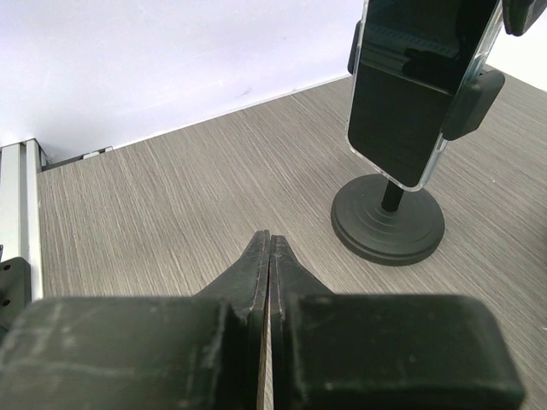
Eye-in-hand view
* **pixel (220, 125) depth:** 46.8 cm.
* **depth excess of pixel (40, 27) over pixel (417, 245):** 7.0 cm.
* **d(pixel (266, 125), pixel (453, 199)):** 25.4 cm.
* **Euclidean pixel (417, 245)–pixel (368, 144):** 12.1 cm.
* **pixel (453, 199) distance from lens:** 36.5 cm.
* **pixel (470, 66) depth from viewpoint:** 16.0 cm.
* **pixel (40, 27) ↔ pixel (220, 125) distance:** 23.1 cm.
